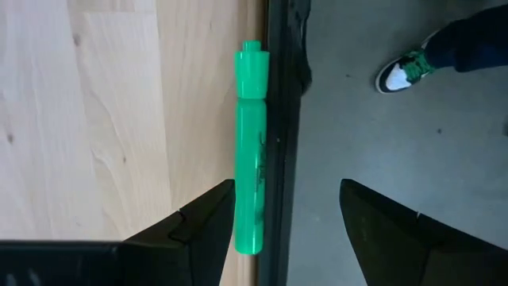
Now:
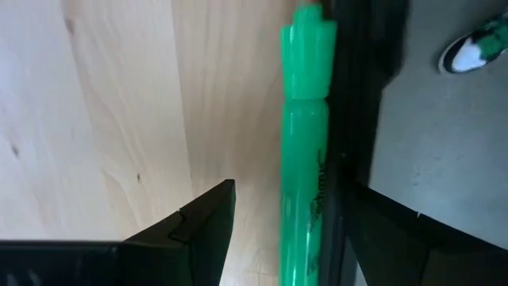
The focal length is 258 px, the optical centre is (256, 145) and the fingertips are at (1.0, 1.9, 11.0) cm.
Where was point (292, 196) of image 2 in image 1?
[243, 168]
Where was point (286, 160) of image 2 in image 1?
[238, 140]
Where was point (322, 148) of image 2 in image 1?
[262, 132]
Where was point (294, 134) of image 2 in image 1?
[243, 123]
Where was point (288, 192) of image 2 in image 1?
[240, 165]
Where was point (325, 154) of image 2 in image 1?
[264, 137]
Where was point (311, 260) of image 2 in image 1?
[257, 213]
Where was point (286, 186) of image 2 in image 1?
[238, 161]
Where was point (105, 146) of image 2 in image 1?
[97, 135]
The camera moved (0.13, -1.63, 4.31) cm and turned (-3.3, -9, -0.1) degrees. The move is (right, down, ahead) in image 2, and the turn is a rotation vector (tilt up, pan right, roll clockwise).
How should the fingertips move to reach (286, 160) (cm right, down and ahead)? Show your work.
Same point in image 1: (238, 140)
Lens distortion: small
Corrected for the turn = (238, 140) rotated by (3.3, 9, 0.1) degrees = (279, 125)
Shift in y = 125 - 160 = -35 px
Pixels from centre = 125 - 145 = -20 px
Depth = (focal length * move down - pixels from centre * move ahead) / shift = (258 * (-1.63) - (-20) * 4.31) / (-35) = (-420.54 - (-86.2)) / (-35) = -334.34 / (-35) = 9.6 cm
Right of the camera = (x - centre x) * depth / focal length = (286 - 256) * 9.6 / 258 = 1.1 cm
Down from the camera = (y - centre y) * depth / focal length = (160 - 145) * 9.6 / 258 = 0.6 cm
From the fingertips = (right, down, depth) - fingertips = (1.1, 0.6, 9.6) - (1.0, 1.9, 11.0) = (0.1, -1.3, -1.4) cm
Between the fingers? maybe
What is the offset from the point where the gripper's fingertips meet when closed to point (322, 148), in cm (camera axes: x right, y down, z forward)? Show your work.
Same point in image 1: (262, 132)
Lens distortion: small
Corrected for the turn = (262, 132) rotated by (3.3, 9, 0.1) degrees = (303, 117)
Shift in y = 117 - 148 = -31 px
Pixels from centre = 117 - 145 = -28 px
Depth = (focal length * move down - pixels from centre * move ahead) / shift = (258 * (-1.63) - (-28) * 4.31) / (-31) = (-420.54 - (-120.68)) / (-31) = -299.86 / (-31) = 9.7 cm
Right of the camera = (x - centre x) * depth / focal length = (322 - 256) * 9.7 / 258 = 2.5 cm
Down from the camera = (y - centre y) * depth / focal length = (148 - 145) * 9.7 / 258 = 0.1 cm
From the fingertips = (right, down, depth) - fingertips = (2.5, 0.1, 9.7) - (1.0, 1.9, 11.0) = (1.5, -1.8, -1.3) cm
Between the fingers? no
